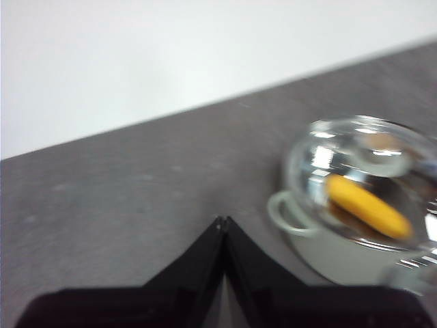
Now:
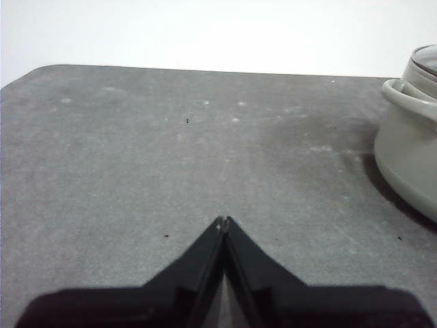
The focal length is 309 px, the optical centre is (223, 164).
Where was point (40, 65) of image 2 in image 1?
out of view
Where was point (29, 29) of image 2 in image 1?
out of view
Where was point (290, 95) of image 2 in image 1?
[212, 143]
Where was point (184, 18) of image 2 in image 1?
[99, 94]
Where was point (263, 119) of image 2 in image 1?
[197, 187]
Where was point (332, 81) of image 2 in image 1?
[243, 108]
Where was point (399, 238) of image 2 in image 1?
hidden
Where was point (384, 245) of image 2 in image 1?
hidden
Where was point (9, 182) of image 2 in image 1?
out of view
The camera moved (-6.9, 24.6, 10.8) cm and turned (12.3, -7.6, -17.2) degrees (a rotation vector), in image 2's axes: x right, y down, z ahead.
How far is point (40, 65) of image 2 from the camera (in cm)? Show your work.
Match in image 1: out of view, so can't triangulate
Depth by eye ~ 71.2 cm
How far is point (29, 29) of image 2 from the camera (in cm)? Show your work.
Match in image 1: out of view, so can't triangulate
Depth by eye ~ 67.2 cm
